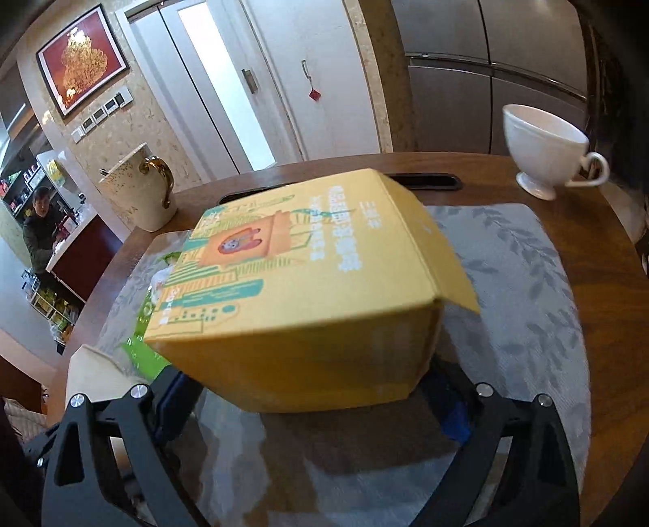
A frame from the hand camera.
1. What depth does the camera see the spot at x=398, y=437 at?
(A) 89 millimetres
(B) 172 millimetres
(A) 89 millimetres
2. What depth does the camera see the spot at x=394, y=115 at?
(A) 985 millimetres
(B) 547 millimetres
(A) 985 millimetres
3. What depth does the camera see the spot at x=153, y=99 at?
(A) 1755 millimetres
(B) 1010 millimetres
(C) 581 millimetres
(B) 1010 millimetres
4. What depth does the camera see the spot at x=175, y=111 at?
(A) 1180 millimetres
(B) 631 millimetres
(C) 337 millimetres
(A) 1180 millimetres
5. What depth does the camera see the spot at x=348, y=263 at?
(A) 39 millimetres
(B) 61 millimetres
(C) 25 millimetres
(B) 61 millimetres
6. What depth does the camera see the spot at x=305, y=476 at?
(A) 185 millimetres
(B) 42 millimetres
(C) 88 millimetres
(C) 88 millimetres
